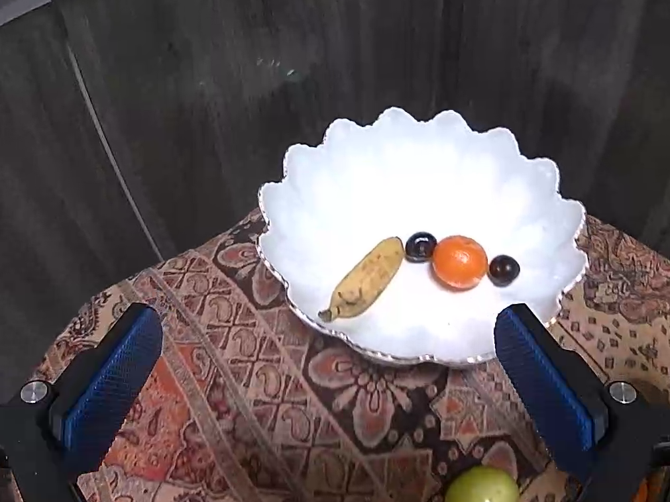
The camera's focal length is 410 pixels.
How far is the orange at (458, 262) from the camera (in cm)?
33.7
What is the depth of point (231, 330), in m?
0.325
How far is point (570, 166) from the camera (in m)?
0.431
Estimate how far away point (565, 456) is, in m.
0.061
